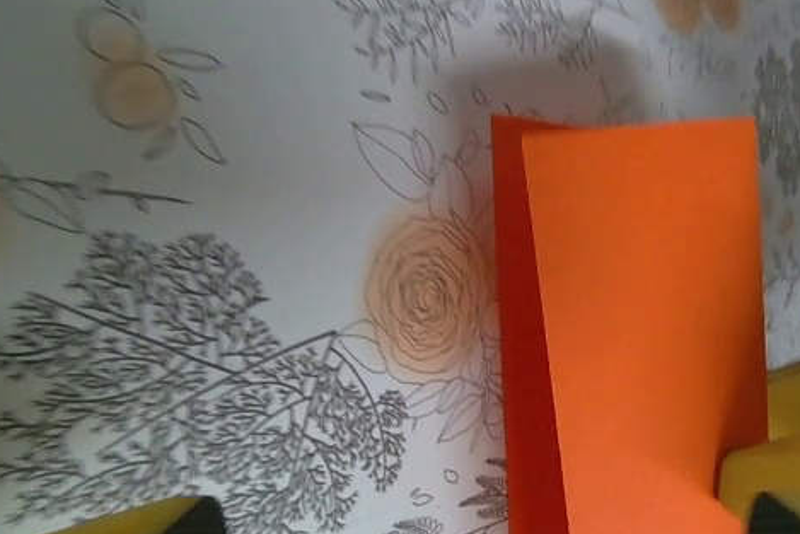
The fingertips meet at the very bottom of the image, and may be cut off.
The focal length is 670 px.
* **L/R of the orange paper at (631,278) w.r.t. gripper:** Right.
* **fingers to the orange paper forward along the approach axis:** 78 mm.
